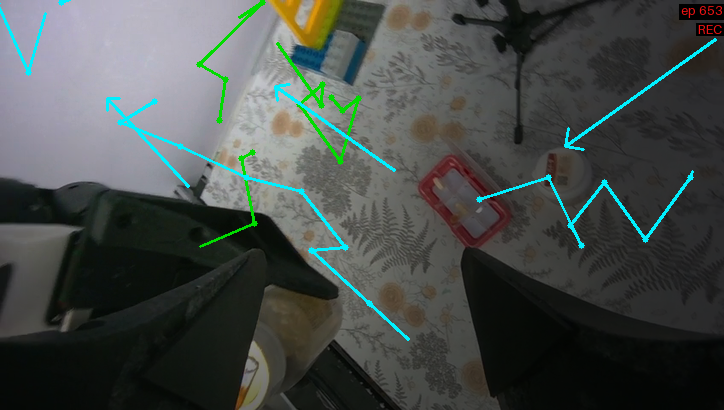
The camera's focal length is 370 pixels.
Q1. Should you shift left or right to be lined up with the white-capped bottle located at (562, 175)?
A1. Right.

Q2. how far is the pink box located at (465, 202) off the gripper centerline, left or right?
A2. Right 0.127 meters.

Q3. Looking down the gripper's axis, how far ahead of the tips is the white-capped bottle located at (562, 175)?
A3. 0.148 meters.

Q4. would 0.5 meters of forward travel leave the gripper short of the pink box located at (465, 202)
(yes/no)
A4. No.

